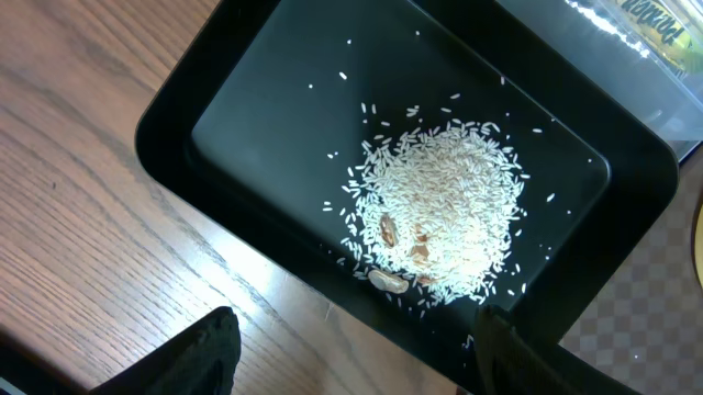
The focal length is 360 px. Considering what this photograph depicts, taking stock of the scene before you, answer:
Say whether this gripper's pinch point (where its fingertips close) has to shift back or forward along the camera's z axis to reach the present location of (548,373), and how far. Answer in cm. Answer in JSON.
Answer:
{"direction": "back", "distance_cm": 3.5}

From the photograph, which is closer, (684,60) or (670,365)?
(684,60)

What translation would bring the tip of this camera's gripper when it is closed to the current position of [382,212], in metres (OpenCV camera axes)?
(0.020, -0.024, 0.142)

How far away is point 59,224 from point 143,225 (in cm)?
5.4

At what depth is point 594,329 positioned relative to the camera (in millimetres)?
255

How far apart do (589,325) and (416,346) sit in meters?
0.135

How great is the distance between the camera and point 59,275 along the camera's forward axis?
0.774 feet

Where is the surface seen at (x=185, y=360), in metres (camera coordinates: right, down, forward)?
(-0.034, 0.033, 0.072)

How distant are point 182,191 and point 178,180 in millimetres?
14

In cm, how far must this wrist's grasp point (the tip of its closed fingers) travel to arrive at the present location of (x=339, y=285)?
13.2

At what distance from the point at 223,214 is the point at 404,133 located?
4.87 inches

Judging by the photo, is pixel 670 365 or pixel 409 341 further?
pixel 670 365

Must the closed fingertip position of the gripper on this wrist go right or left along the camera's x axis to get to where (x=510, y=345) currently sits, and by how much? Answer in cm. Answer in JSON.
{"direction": "right", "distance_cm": 3.2}

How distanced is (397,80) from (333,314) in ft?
0.536

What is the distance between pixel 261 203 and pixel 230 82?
7.9cm

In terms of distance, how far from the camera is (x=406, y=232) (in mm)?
237

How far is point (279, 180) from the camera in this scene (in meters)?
0.233

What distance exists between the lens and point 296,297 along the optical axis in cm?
24.6

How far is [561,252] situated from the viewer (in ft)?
0.808

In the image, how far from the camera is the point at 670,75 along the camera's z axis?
226 millimetres

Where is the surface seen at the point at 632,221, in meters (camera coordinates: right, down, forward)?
(0.172, 0.014, 0.219)

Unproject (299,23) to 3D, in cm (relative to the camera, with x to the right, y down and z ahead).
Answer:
(-3.4, -10.9, 22.2)

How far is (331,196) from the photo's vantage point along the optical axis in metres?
0.236

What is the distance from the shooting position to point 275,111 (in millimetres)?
227

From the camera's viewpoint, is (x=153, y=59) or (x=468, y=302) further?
(x=468, y=302)
